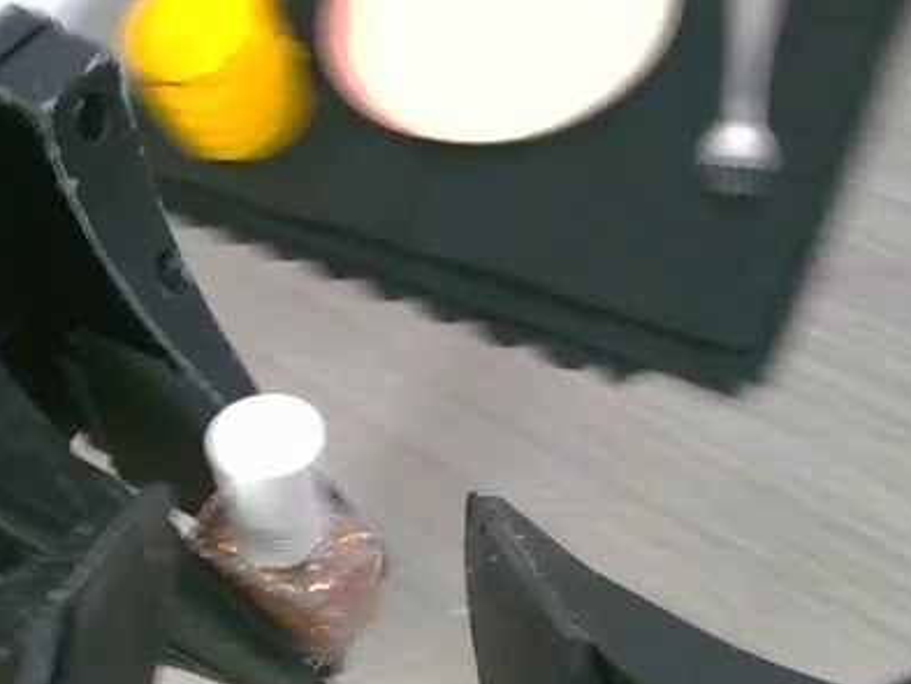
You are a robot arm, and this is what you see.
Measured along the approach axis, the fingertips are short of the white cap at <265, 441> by 0.2 inches.
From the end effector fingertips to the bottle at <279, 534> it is 0.3 inches.
